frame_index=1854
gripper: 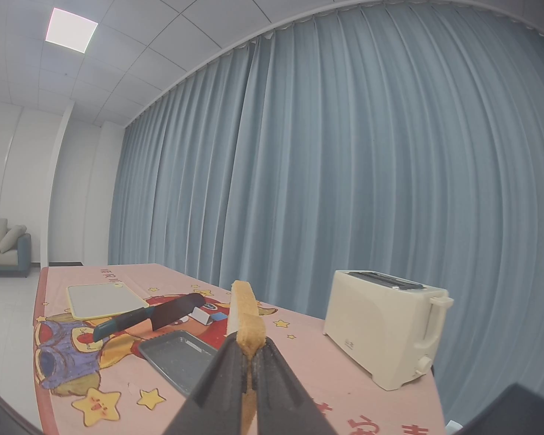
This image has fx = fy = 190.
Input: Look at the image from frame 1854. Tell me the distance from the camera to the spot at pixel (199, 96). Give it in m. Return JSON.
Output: {"result_m": 1.8}
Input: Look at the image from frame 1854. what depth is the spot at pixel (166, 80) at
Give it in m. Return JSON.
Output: {"result_m": 2.1}
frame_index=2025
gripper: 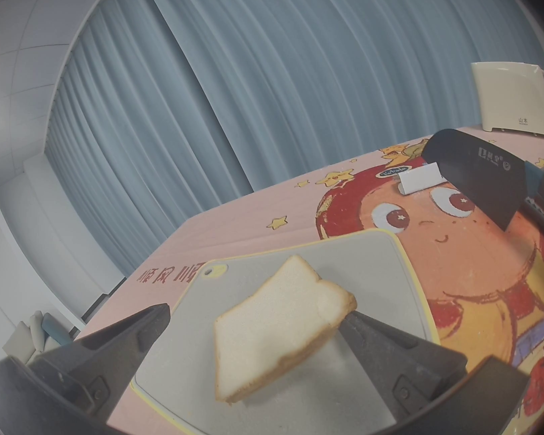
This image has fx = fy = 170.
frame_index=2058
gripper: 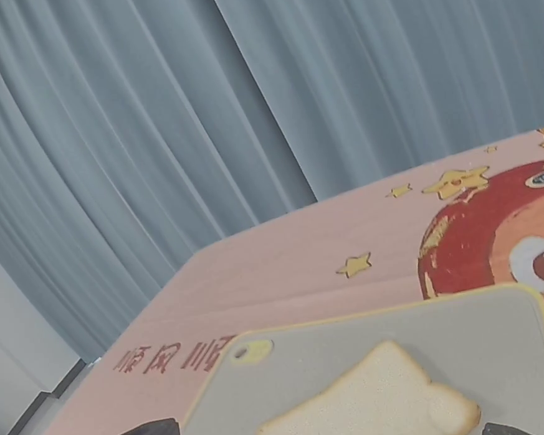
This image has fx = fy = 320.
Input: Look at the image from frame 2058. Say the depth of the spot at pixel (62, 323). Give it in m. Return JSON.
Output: {"result_m": 2.6}
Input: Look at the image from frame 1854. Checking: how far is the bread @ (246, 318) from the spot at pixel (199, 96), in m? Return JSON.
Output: {"result_m": 2.3}
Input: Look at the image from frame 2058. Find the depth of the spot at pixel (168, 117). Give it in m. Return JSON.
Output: {"result_m": 1.2}
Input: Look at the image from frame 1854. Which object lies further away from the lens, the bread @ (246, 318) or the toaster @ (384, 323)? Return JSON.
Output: {"result": "toaster"}
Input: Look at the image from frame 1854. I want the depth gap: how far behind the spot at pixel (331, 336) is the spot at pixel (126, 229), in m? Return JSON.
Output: {"result_m": 2.0}
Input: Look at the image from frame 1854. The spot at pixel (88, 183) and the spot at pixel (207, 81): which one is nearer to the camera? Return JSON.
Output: {"result": "spot at pixel (207, 81)"}
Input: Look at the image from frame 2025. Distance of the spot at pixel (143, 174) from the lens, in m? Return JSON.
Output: {"result_m": 1.2}
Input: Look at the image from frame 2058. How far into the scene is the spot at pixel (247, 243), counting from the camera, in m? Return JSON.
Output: {"result_m": 0.6}
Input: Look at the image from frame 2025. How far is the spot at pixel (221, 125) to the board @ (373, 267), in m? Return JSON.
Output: {"result_m": 0.9}
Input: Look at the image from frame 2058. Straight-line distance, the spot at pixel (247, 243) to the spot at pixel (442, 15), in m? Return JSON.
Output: {"result_m": 0.7}
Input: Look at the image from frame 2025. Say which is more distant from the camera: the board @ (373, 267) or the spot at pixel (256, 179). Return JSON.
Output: {"result": "spot at pixel (256, 179)"}
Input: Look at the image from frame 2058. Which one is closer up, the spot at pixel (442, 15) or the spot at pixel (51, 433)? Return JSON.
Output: {"result": "spot at pixel (51, 433)"}
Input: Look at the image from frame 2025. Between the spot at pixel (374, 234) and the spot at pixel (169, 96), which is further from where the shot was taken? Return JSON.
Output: {"result": "spot at pixel (169, 96)"}
